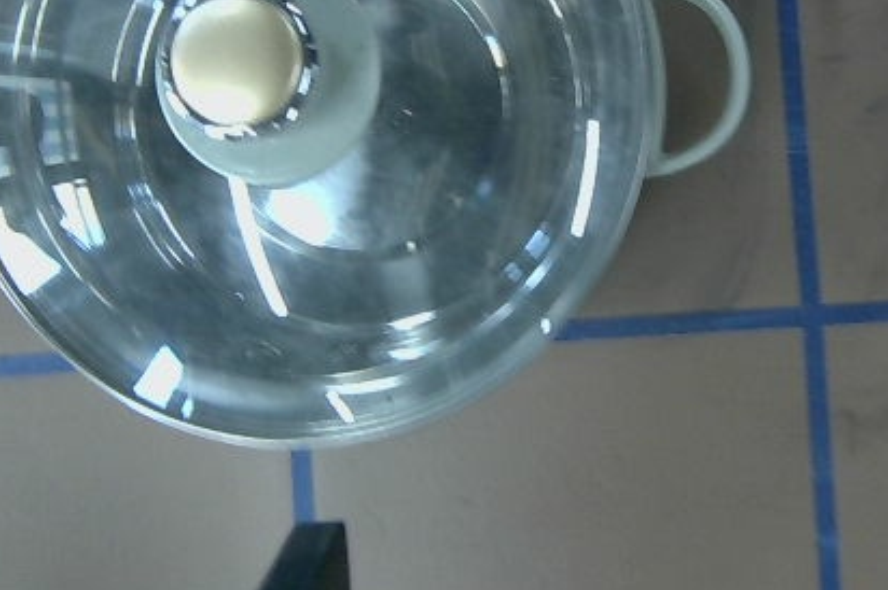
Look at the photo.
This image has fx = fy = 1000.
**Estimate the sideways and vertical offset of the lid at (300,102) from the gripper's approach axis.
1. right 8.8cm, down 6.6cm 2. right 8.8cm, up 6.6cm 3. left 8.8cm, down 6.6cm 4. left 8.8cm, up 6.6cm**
4

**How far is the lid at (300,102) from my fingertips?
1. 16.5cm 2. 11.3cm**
1

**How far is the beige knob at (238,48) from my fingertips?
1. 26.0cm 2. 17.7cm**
2

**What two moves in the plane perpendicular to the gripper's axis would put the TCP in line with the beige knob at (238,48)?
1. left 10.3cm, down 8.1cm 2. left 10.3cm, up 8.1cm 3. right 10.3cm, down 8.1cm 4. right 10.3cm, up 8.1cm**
2

